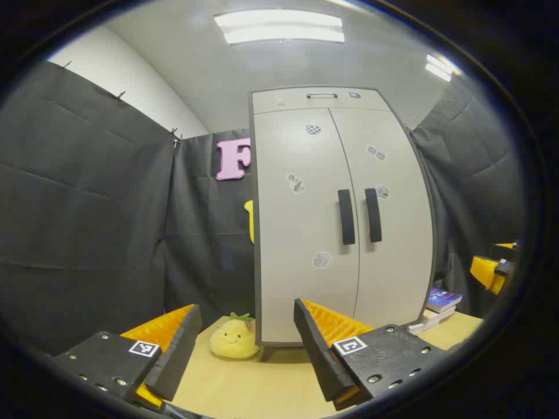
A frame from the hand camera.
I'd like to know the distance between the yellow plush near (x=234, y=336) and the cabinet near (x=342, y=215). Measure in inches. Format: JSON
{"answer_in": 23.0}
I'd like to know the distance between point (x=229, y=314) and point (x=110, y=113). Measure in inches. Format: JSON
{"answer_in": 58.9}
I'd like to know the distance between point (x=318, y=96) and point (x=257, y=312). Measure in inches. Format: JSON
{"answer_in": 32.5}
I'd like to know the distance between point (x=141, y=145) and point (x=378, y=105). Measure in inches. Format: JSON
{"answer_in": 47.8}
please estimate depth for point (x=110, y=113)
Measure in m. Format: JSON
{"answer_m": 0.543}
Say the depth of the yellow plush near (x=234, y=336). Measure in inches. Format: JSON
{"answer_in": 20.2}
